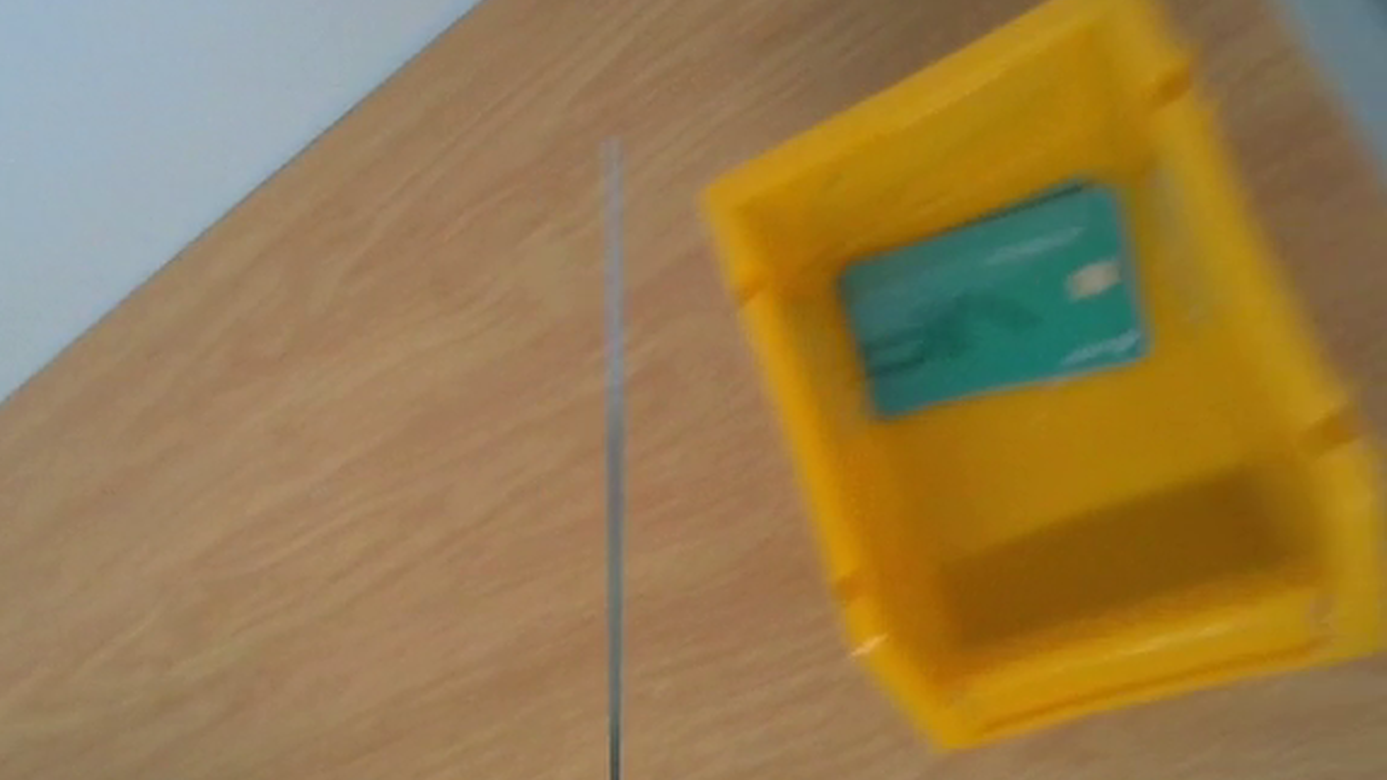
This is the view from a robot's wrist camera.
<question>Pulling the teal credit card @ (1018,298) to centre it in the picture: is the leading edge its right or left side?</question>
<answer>Left.</answer>
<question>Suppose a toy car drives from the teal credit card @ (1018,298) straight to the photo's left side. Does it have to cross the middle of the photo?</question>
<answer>Yes.</answer>
